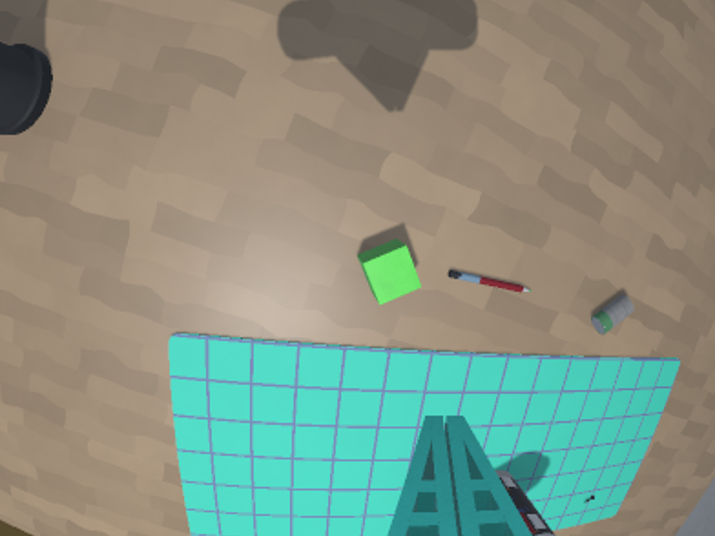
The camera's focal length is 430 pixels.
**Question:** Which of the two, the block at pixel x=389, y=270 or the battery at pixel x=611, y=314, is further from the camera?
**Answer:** the battery

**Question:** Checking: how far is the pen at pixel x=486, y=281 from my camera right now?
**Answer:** roughly 0.412 m

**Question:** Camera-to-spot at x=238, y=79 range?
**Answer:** roughly 0.349 m

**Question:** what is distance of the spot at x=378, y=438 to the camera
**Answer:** roughly 0.439 m

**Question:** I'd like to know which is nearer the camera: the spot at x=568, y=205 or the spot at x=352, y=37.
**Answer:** the spot at x=352, y=37

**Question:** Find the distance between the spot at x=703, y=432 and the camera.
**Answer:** roughly 0.546 m

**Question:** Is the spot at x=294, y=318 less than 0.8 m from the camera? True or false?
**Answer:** true

